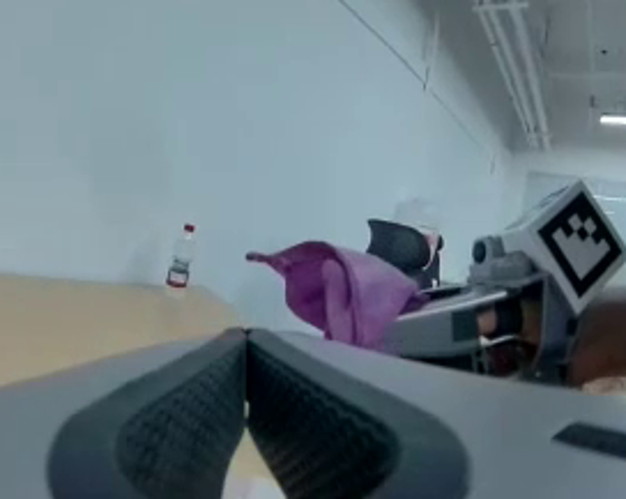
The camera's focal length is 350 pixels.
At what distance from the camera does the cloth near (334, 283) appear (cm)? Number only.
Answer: 23.4
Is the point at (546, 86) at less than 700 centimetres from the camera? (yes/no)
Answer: yes
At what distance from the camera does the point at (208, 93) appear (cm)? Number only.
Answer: 103.0
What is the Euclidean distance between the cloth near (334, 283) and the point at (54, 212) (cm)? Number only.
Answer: 89.4
